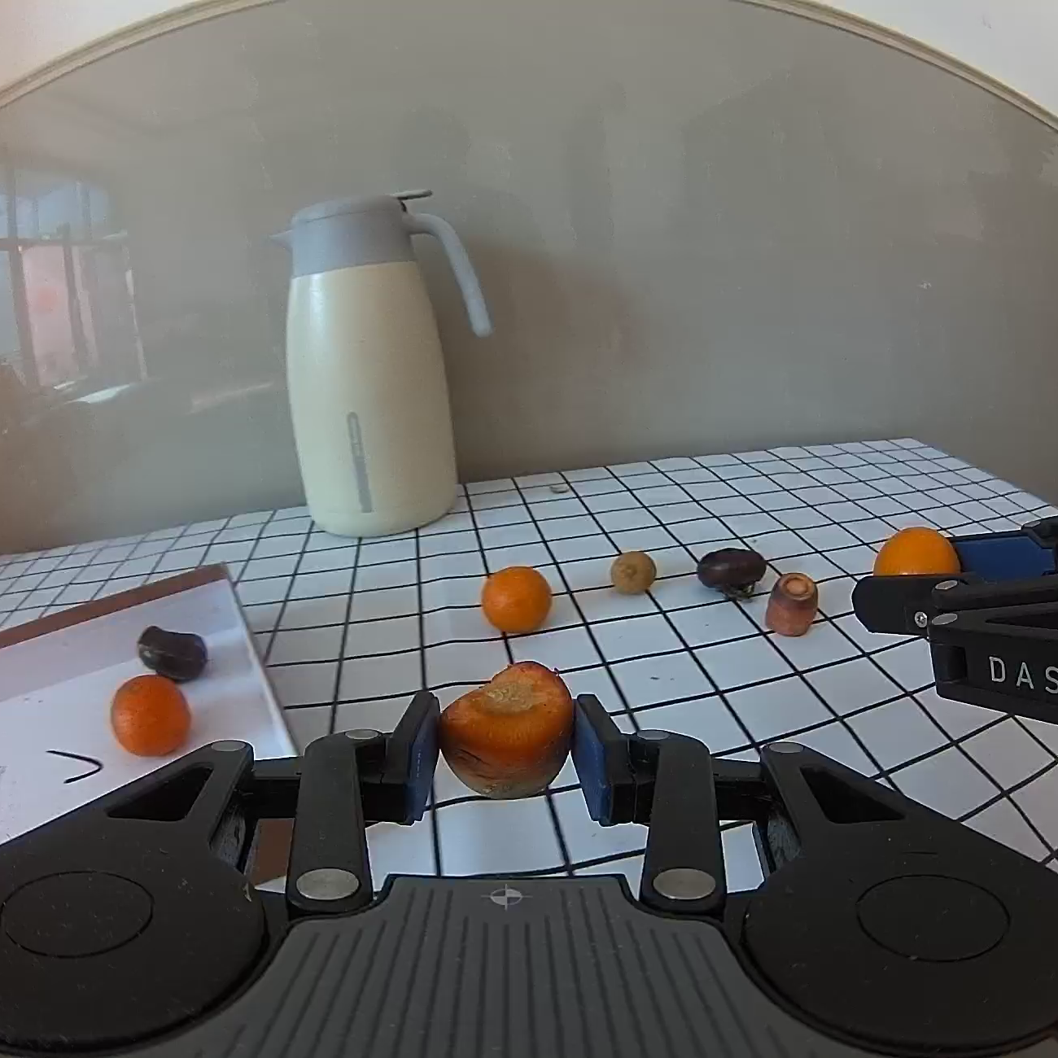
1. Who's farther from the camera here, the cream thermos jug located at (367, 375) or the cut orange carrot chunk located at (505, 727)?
Looks like the cream thermos jug.
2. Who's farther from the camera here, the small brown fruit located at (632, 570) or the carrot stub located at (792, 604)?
Looks like the small brown fruit.
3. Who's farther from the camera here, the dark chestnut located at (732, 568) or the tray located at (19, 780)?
Looks like the dark chestnut.
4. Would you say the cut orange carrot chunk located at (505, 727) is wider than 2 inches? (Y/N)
N
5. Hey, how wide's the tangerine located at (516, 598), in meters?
That'd be about 0.04 meters.
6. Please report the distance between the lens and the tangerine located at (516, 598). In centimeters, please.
Close to 34 centimeters.
